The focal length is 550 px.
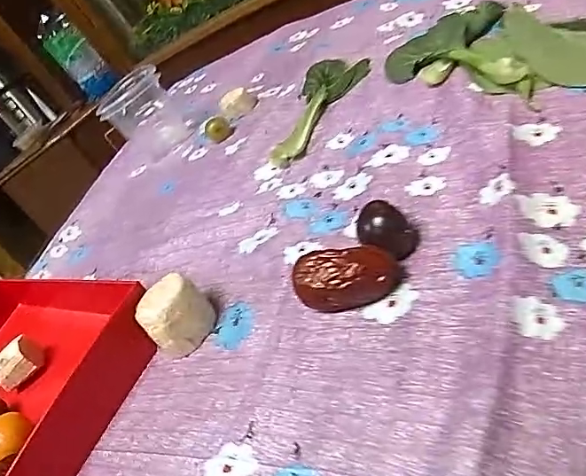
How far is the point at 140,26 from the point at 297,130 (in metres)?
1.310

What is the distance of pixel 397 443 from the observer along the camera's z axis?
0.169 metres

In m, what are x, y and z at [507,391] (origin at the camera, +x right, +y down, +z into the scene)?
(0.071, 0.047, 0.163)

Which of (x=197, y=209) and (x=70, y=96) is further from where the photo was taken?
(x=70, y=96)

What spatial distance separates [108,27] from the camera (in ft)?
4.837

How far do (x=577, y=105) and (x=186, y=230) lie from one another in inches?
10.45

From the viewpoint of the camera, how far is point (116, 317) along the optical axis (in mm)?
273

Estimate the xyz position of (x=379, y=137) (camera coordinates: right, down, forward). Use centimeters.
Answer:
(5.4, -6.5, 33.8)

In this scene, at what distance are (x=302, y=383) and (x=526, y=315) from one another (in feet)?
0.303

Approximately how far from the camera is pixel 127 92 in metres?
0.515

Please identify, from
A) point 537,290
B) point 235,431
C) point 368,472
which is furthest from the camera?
point 235,431

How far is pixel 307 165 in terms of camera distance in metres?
0.361

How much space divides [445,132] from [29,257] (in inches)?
87.57

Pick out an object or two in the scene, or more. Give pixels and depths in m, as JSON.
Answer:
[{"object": "red date", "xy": [345, 278], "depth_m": 0.222}, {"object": "dark plum", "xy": [386, 230], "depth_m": 0.234}, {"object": "pale chunk", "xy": [176, 314], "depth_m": 0.264}, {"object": "tray", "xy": [83, 376], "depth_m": 0.256}]

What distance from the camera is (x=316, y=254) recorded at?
0.766 feet

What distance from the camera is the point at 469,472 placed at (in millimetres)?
148

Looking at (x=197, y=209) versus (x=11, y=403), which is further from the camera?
(x=197, y=209)

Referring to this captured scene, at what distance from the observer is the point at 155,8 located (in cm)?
145.2
